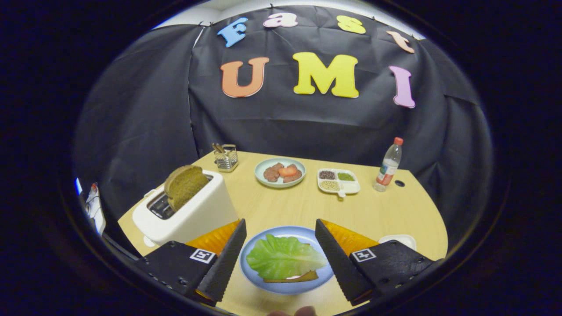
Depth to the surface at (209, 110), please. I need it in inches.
About 29.7in from the camera.
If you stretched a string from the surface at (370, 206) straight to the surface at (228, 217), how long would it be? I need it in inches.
My estimate is 16.5in.
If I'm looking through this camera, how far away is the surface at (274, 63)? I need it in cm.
Its depth is about 59.9cm.
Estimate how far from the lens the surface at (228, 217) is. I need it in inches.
It's roughly 10.7in from the lens.
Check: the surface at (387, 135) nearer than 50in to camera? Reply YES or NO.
YES
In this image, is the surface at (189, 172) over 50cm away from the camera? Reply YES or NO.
NO
